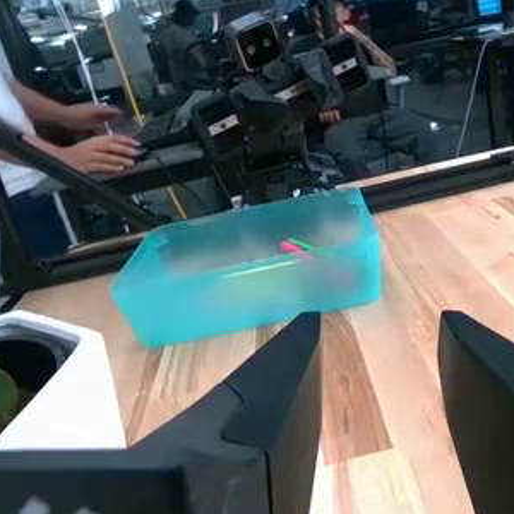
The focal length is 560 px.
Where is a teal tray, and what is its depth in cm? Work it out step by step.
Position in the image: (252, 274)
Edge pixels: (114, 296), (380, 240)
Size in the image = sqrt((380 - 114)^2 + (296 - 240)^2) = 272 px
Real size: about 24.7 cm
Depth = focal length * real size / size in the image = 560 * 24.7 / 272 = 50.9 cm
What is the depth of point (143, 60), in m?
3.431
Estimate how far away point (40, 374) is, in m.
0.268
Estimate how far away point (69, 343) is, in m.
0.252
